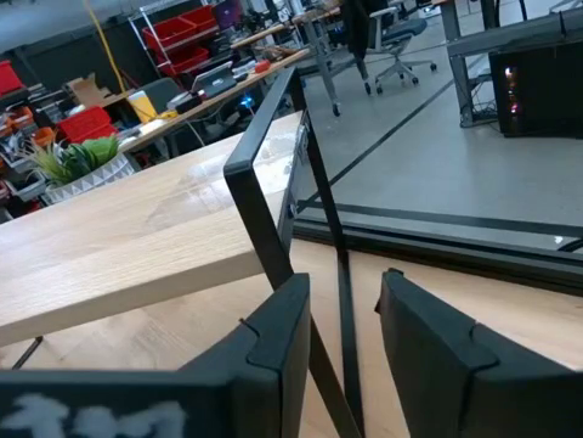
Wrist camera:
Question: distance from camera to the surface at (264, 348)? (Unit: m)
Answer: Its depth is about 0.064 m.

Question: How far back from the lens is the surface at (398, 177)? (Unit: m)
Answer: That's 2.374 m.

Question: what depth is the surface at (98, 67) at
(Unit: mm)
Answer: It's about 4876 mm away.

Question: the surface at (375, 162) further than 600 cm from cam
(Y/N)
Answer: N

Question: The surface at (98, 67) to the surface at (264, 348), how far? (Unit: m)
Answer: 5.671 m

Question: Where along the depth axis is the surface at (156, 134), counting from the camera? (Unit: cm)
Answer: It's roughly 228.7 cm from the lens.

